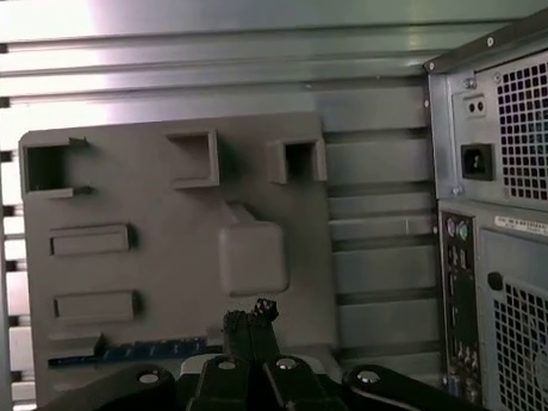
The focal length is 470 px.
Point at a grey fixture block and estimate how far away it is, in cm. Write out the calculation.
Pixel: (173, 249)
Edges: (27, 268), (331, 243)
Apparent size = √((331 − 27)² + (268 − 243)²) = 305 px
Actual size ≈ 21.7 cm
Distance from the camera = focal length × actual size ÷ apparent size = 470 × 21.7 ÷ 305 = 33.4 cm
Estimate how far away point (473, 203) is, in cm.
30.7
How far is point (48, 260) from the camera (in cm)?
33.2
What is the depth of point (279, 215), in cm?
33.9
